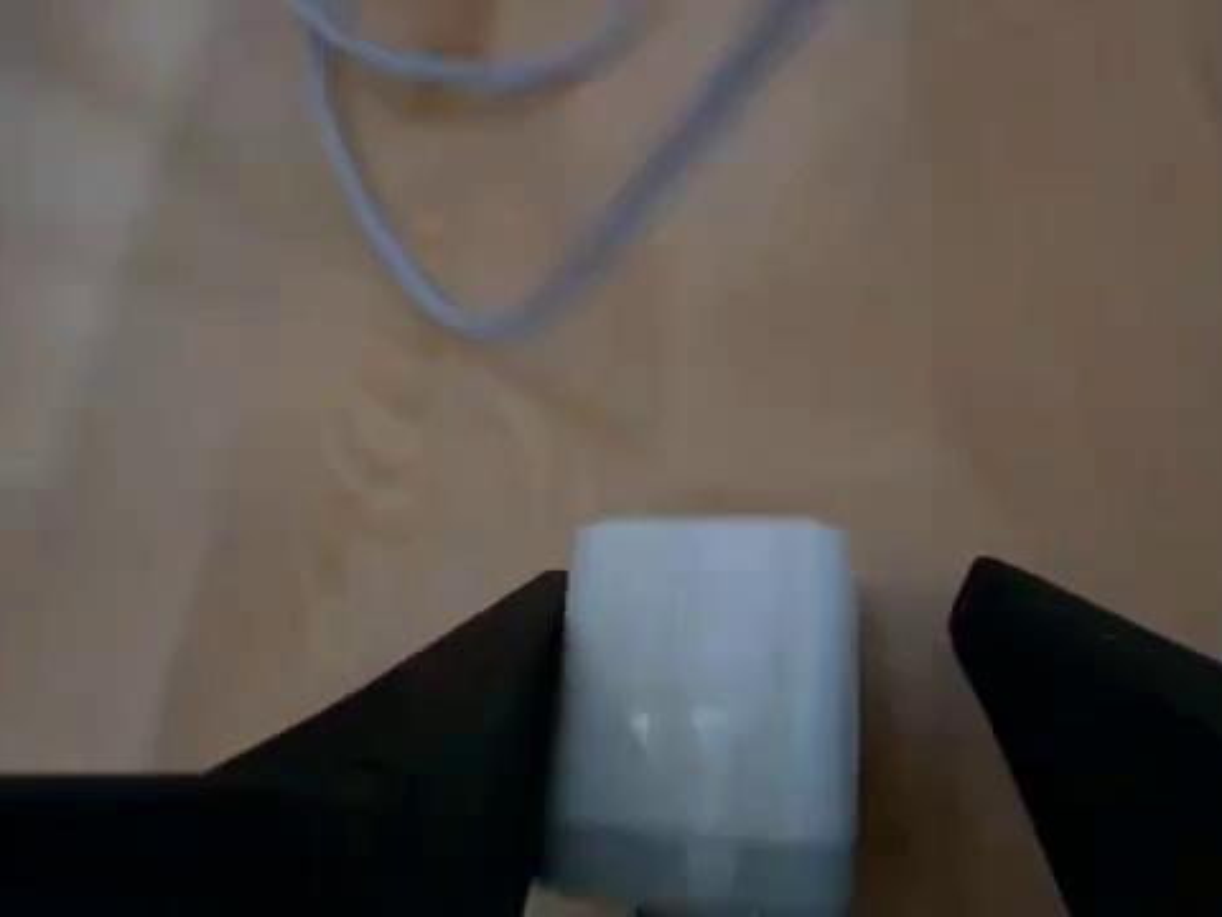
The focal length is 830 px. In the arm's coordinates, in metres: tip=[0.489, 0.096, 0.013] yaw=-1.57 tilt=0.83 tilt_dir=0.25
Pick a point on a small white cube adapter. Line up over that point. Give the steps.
Small white cube adapter: at (711, 673)
Going straight down, the gripper lands at: (774, 602)
Offset right in the picture ≈ -0.004 m
Offset up in the picture ≈ -0.013 m
Picture right, in the arm's axes = (cos(yaw), sin(yaw)) = (cos(-1.57), sin(-1.57)) = (0.001, -1.000)
Picture up, in the arm's axes = (-sin(yaw), cos(yaw)) = (1.000, 0.001)
Move = offset right · picture right + offset up · picture up = -0.004 · (0.001, -1.000) + (-0.013) · (1.000, 0.001) = (-0.013, 0.004) m
Target = tip + move = (0.489, 0.096) + (-0.013, 0.004) = (0.476, 0.100) m
Length of the move = √((-0.013)² + 0.004²) = 0.014 m
Already lined up (within 0.02 m)? 0.014 < 0.02, so yes
